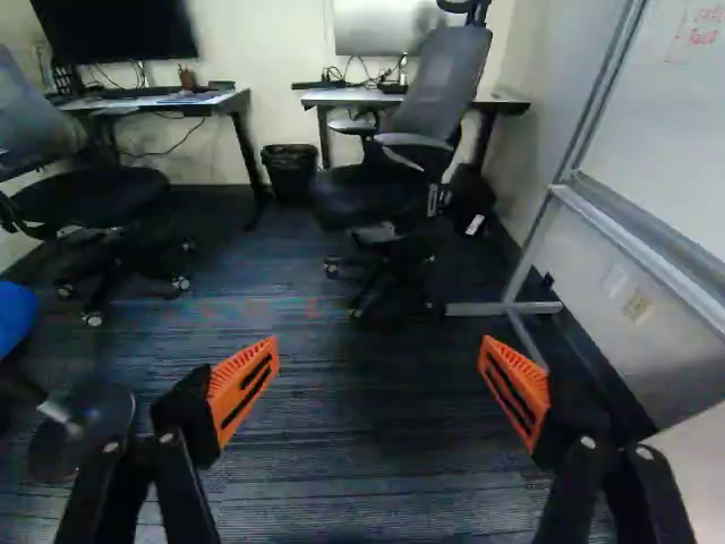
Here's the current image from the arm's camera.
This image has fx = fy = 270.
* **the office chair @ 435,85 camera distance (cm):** 98.1
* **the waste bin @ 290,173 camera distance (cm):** 191.5
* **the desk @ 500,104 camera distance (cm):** 142.6
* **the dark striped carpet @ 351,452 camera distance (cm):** 86.8
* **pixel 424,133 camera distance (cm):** 99.3
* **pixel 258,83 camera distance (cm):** 172.0
